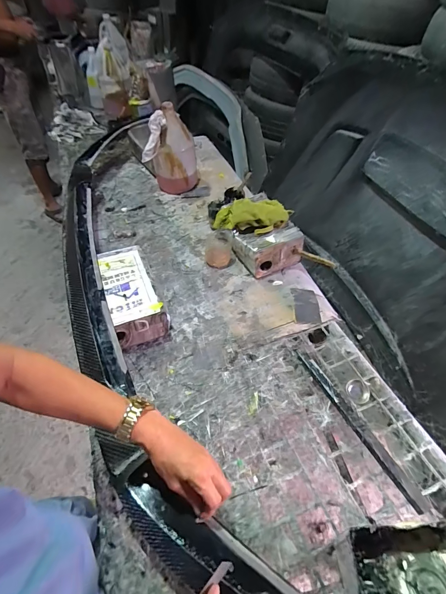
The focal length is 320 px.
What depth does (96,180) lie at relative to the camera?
4.206ft

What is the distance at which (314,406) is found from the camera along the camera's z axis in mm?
660

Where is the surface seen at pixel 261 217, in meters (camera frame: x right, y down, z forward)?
(0.107, -0.223, 0.881)

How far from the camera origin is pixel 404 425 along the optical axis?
2.101ft

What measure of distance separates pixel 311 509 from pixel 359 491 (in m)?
0.094

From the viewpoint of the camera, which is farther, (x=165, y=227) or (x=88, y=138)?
(x=88, y=138)

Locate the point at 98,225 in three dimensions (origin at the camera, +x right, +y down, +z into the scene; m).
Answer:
(-0.426, -0.245, 1.076)

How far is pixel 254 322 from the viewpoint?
817 mm

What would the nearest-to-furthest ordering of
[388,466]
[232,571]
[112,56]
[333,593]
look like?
1. [232,571]
2. [333,593]
3. [388,466]
4. [112,56]

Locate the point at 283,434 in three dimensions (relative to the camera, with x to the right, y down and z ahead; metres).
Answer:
(0.119, 0.272, 0.622)

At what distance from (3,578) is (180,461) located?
196mm

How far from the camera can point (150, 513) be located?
0.448 meters

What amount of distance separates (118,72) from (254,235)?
120.3 centimetres

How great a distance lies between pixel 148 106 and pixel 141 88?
79 mm

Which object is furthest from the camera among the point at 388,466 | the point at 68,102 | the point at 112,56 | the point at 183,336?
the point at 68,102

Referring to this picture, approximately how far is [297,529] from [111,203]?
1.114m

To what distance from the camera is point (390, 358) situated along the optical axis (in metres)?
1.454

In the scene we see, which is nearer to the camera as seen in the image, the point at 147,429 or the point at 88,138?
the point at 147,429

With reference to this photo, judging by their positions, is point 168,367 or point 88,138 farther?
point 88,138

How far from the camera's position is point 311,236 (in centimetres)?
188.4

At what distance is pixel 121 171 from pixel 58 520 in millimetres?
1254

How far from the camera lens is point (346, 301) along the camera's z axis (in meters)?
1.688

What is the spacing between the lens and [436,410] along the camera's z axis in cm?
127.8
